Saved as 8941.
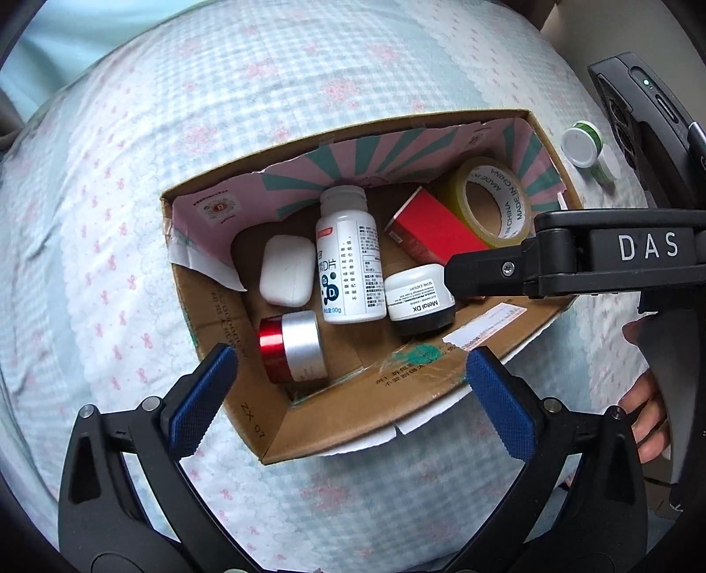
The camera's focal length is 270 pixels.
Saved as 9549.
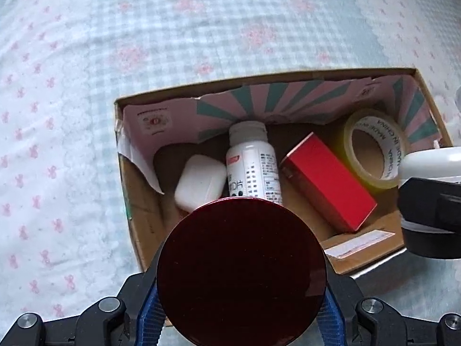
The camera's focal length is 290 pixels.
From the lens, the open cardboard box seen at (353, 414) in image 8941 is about 0.14 m away.
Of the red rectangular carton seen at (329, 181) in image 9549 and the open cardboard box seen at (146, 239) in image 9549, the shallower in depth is the open cardboard box.
